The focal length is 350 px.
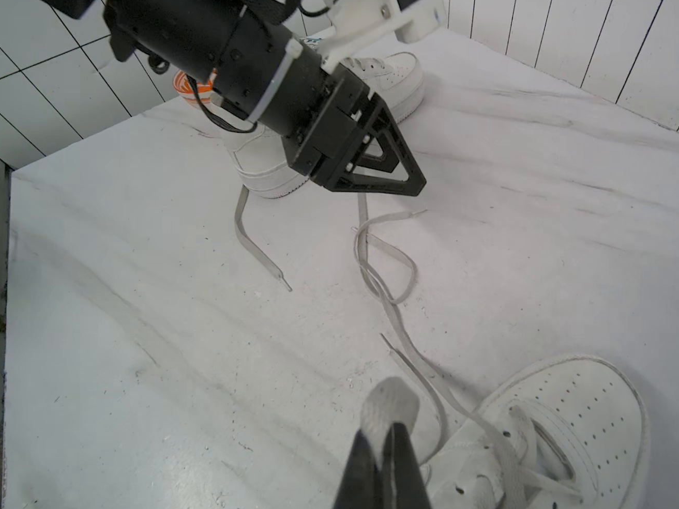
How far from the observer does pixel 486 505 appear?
0.147m

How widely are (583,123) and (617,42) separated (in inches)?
4.06

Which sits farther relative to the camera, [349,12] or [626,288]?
[626,288]

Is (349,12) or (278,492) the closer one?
(349,12)

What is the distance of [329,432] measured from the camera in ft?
0.876

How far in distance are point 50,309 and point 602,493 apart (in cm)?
49.8

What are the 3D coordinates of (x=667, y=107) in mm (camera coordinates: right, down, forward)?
(392, -164, 365)

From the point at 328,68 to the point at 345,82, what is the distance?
14mm

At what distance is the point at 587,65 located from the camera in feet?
1.396

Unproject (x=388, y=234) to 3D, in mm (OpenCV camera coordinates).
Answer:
(52, -20, 359)

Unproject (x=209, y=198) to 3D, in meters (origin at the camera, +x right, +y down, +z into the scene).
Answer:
(-0.159, -0.066, 0.454)

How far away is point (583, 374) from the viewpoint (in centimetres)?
19.7

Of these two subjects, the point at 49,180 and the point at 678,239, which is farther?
the point at 49,180

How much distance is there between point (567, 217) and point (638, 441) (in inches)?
8.06

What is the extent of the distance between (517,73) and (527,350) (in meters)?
0.396

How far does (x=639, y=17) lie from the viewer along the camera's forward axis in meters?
0.352

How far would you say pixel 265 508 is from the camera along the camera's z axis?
9.86 inches

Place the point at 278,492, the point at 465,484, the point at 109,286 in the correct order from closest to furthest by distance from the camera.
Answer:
the point at 465,484 → the point at 278,492 → the point at 109,286

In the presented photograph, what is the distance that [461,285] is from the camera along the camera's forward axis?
1.010ft

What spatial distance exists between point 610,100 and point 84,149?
0.770 metres

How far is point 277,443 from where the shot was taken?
27.2cm

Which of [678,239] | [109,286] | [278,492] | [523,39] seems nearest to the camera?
[278,492]

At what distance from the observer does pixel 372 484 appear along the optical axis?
0.072 meters
